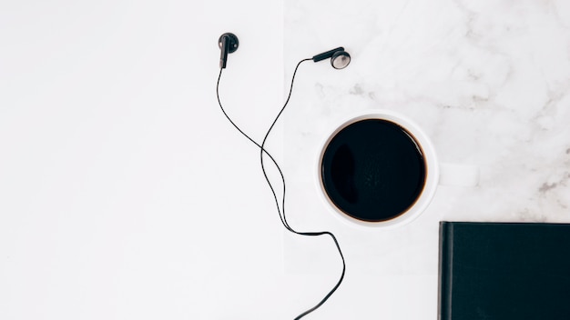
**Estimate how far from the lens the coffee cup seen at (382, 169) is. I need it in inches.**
about 13.5 inches

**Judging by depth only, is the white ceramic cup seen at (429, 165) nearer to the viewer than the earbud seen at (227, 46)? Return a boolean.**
true

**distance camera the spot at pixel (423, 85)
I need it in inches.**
about 14.6 inches

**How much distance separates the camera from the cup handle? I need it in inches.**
about 11.5 inches

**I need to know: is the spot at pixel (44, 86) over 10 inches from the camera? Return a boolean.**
true

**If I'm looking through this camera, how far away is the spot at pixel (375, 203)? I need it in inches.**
about 13.4 inches

